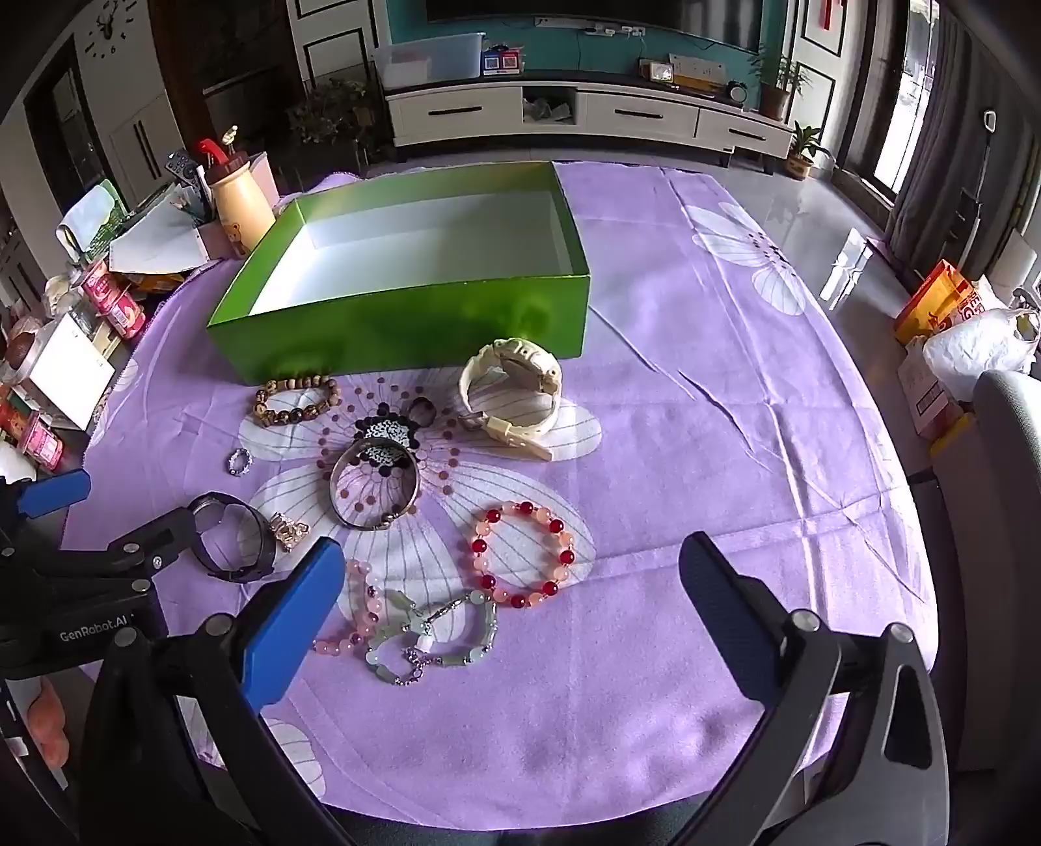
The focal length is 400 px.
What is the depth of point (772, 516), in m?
0.211
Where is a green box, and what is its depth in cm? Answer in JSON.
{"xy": [406, 271], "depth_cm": 35.0}
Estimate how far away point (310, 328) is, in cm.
24.0
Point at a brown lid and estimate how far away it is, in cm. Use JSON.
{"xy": [218, 172], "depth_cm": 30.7}
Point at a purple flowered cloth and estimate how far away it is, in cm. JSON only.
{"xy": [721, 409], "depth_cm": 25.7}
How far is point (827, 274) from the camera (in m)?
1.112
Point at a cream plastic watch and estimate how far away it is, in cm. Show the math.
Pixel: (522, 359)
Opposite edges: (502, 442), (517, 338)
Size in the image = √((517 − 502)² + (442 − 338)²) = 105 px
Physical size ≈ 6.3 cm
Distance = focal length × physical size ÷ size in the image = 400 × 6.3 ÷ 105 = 24.0 cm
